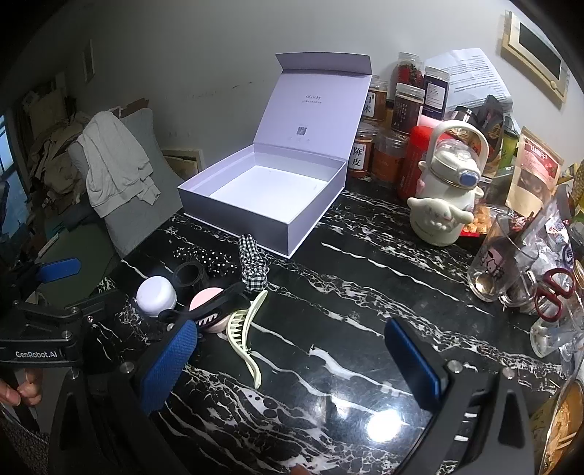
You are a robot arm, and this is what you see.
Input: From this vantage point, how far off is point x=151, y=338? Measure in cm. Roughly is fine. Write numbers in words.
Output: twenty-two centimetres
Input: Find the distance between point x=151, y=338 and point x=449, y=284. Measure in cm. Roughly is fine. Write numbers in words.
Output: forty centimetres
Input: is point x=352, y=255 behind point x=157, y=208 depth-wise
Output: no
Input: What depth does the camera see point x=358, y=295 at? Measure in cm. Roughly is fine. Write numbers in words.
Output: twenty-six centimetres
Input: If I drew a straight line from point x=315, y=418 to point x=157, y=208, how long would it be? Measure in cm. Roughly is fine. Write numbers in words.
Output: ninety-five centimetres
